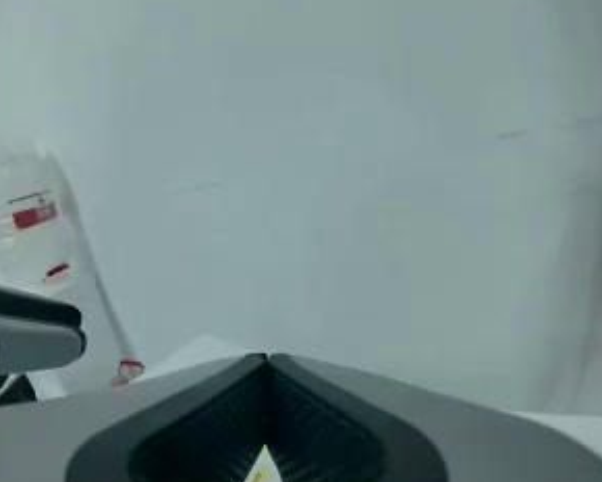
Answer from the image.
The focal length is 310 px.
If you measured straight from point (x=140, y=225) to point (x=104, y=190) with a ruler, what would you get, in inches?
6.9
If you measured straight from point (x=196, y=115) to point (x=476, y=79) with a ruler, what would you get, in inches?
24.6
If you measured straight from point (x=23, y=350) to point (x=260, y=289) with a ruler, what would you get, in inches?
26.3
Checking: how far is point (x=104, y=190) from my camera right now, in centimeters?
86.6
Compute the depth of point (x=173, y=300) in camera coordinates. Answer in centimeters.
91.9
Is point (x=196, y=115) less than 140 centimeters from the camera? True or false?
true
